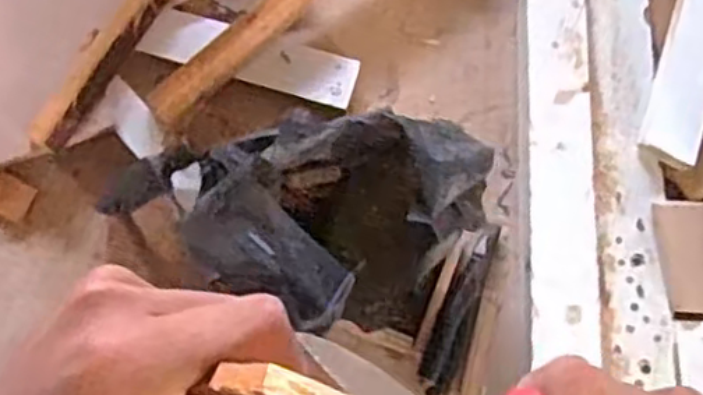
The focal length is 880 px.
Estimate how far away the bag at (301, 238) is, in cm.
60.4
